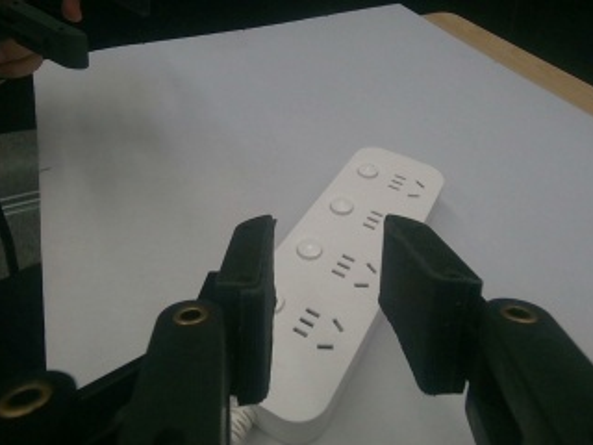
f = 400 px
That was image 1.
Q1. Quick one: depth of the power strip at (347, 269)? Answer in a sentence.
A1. Measured from the camera, the power strip at (347, 269) is 23.1 centimetres away.

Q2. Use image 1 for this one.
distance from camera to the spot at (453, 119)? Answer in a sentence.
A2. The spot at (453, 119) appears at a camera distance of 40.2 centimetres.

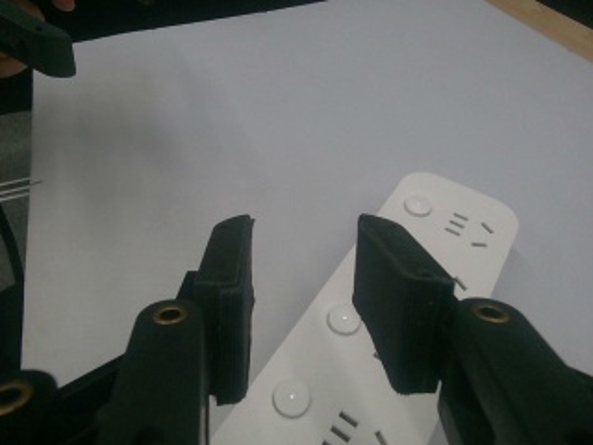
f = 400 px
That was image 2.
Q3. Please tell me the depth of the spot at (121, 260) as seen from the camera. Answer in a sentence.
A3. The distance between the lens and the spot at (121, 260) is 23.8 centimetres.

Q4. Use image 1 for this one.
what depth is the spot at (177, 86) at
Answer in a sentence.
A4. In camera coordinates, the spot at (177, 86) has a depth of 42.5 centimetres.

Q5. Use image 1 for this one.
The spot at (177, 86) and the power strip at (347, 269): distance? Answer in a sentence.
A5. The segment joining the spot at (177, 86) and the power strip at (347, 269) has a length of 30.3 centimetres.

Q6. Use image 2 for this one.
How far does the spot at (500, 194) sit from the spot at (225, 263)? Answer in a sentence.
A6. A string stretched from the spot at (225, 263) to the spot at (500, 194) would measure 26.6 centimetres.

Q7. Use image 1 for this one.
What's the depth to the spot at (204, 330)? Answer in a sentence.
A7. The distance between the lens and the spot at (204, 330) is 6.4 centimetres.

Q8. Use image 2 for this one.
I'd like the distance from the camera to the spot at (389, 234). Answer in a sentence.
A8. The depth at the spot at (389, 234) is 9.4 centimetres.

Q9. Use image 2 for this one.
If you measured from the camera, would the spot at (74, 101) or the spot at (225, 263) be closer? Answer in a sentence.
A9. Weighing the spot at (74, 101) against the spot at (225, 263) for camera distance, the nearer is the spot at (225, 263).

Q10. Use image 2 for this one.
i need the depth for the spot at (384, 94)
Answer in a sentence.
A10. The camera sees the spot at (384, 94) at a depth of 36.8 centimetres.

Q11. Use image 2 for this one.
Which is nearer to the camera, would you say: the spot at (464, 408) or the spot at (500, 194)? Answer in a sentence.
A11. Of the two, the spot at (464, 408) and the spot at (500, 194), the one nearest the camera is the spot at (464, 408).

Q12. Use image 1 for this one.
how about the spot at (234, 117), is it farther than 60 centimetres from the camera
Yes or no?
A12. no

